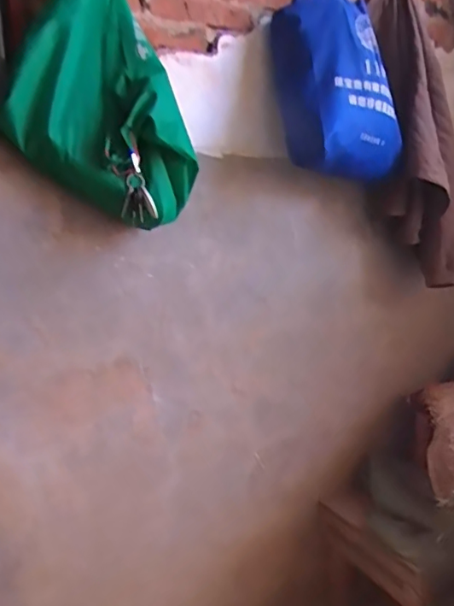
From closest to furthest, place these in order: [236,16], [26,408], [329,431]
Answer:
[26,408], [236,16], [329,431]

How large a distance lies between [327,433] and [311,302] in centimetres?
32.7

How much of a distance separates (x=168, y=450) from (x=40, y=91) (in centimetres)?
72.5

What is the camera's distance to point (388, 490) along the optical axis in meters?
1.396

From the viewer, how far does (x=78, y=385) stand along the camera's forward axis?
1.098m

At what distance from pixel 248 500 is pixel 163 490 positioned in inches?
8.48

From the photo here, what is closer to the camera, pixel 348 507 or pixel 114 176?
pixel 114 176

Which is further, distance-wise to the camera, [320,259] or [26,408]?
[320,259]

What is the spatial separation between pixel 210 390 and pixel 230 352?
0.093 metres

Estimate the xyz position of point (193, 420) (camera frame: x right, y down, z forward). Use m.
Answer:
(-0.072, 0.255, 1.228)

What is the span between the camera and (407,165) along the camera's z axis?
1.244 metres

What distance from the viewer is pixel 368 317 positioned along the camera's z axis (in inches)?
54.16

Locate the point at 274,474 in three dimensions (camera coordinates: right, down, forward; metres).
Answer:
(0.112, 0.403, 1.324)

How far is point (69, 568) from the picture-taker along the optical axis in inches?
43.67

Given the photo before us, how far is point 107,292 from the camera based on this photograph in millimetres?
1079

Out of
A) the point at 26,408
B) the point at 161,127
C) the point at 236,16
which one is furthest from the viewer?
the point at 236,16

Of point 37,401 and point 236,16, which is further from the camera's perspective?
point 236,16

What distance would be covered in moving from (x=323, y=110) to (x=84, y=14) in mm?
471

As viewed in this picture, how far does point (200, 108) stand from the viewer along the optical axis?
1.167 meters

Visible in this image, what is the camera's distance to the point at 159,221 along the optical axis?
1.049 m

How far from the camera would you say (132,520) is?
3.831ft

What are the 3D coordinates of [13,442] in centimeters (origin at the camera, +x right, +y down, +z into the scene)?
(-38.6, 25.2, 104.0)

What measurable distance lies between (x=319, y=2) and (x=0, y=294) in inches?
34.41
